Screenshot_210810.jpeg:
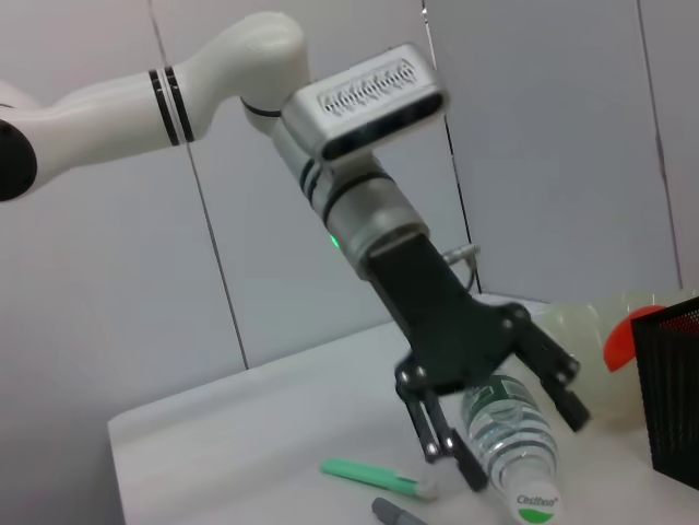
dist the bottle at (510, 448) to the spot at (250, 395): 45.9 cm
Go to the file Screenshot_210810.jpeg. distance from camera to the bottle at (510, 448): 45.4 cm
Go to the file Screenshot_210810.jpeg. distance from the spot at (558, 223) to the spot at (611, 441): 40.2 cm
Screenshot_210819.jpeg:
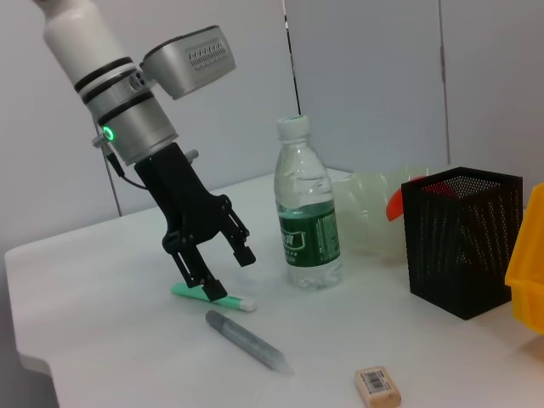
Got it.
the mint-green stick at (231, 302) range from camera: 53.1 cm
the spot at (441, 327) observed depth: 44.5 cm
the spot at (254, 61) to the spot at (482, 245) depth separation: 57.0 cm
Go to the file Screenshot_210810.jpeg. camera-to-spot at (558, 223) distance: 87.7 cm
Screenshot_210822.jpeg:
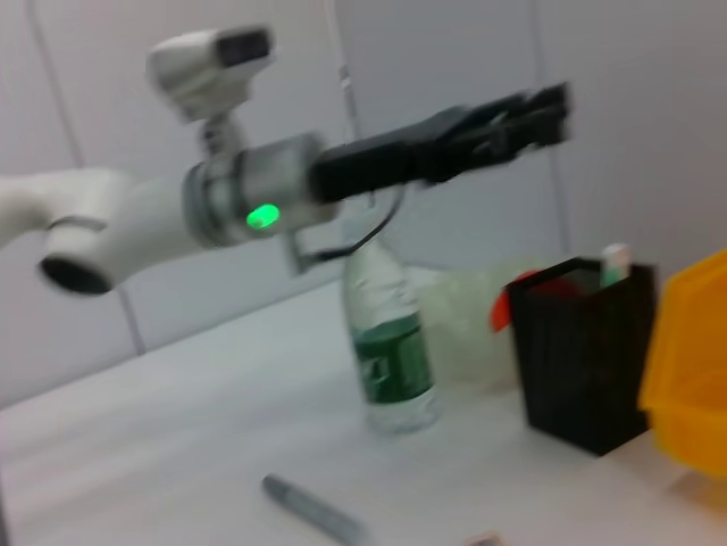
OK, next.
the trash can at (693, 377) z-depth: 40.1 cm
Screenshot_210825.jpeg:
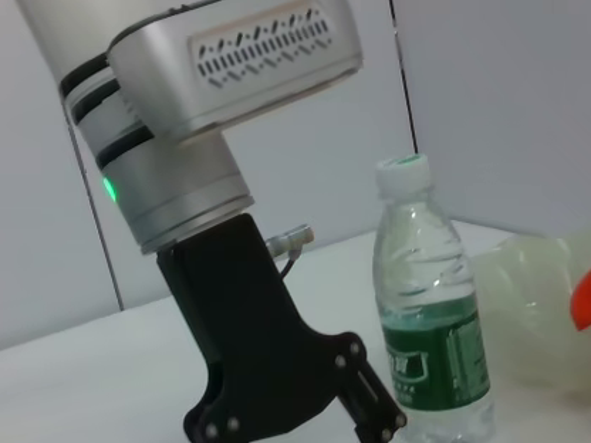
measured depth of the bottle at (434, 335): 51.1 cm
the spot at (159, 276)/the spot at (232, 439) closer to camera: The spot at (232, 439)
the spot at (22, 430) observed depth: 69.2 cm
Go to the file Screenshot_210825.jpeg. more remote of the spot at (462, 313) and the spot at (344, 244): The spot at (344, 244)
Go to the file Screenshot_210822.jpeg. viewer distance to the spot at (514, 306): 49.1 cm
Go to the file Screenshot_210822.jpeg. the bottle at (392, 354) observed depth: 53.9 cm
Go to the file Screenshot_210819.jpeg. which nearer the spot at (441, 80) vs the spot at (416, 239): The spot at (416, 239)
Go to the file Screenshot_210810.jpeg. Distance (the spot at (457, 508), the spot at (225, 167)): 59.6 cm
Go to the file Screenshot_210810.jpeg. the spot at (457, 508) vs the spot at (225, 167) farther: The spot at (225, 167)
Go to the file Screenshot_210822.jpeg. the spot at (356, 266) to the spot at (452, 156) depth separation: 9.1 cm
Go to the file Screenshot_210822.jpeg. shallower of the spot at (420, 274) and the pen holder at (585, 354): The pen holder at (585, 354)
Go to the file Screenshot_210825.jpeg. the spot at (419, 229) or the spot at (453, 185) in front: The spot at (419, 229)
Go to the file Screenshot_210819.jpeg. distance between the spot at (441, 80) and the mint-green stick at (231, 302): 43.5 cm
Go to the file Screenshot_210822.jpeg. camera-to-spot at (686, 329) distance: 39.2 cm
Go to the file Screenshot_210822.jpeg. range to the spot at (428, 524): 43.9 cm
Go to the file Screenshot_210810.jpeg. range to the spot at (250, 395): 84.4 cm
